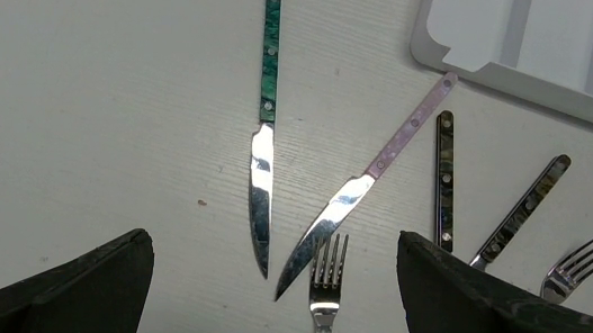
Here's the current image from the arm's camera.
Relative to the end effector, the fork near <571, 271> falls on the right.
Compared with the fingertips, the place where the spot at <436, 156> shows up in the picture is higher.
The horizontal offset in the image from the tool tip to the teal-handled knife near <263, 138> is 1.5 cm to the left.
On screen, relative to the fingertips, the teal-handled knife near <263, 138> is higher.
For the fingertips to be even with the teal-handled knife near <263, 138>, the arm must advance 17.0 cm.
